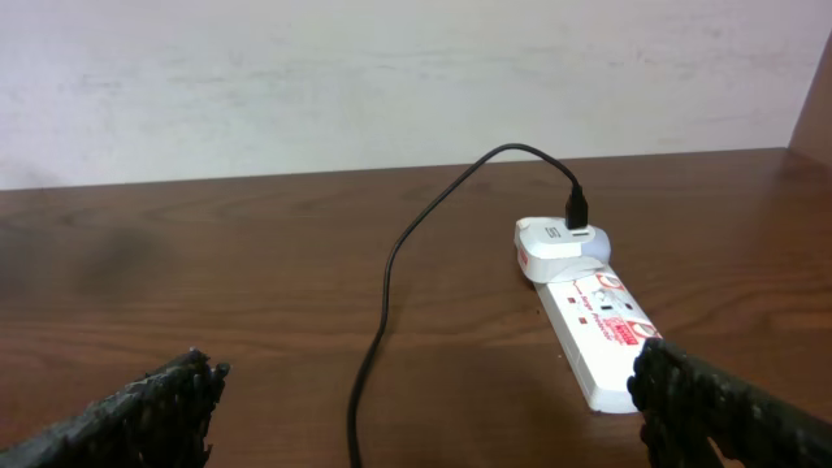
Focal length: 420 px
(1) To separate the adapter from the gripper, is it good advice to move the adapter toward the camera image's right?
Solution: yes
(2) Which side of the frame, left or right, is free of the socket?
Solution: left
